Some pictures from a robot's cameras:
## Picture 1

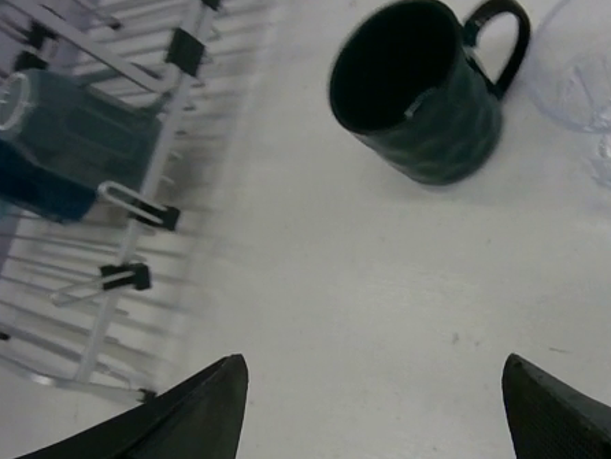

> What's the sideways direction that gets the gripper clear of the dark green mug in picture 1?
left
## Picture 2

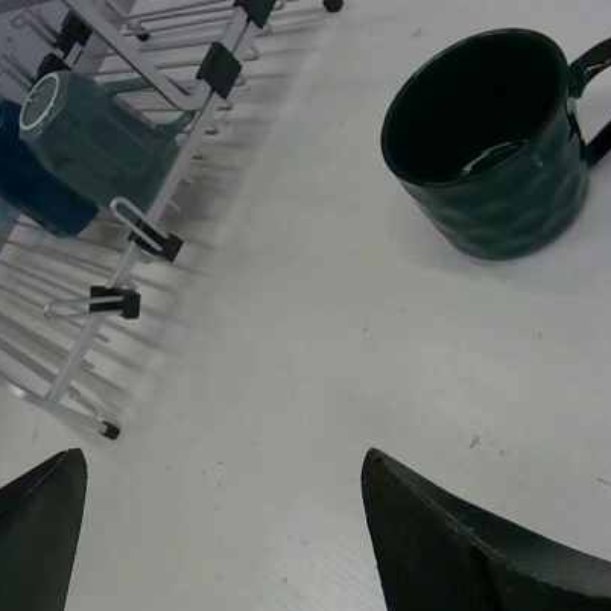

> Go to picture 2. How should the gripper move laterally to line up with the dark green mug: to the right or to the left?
right
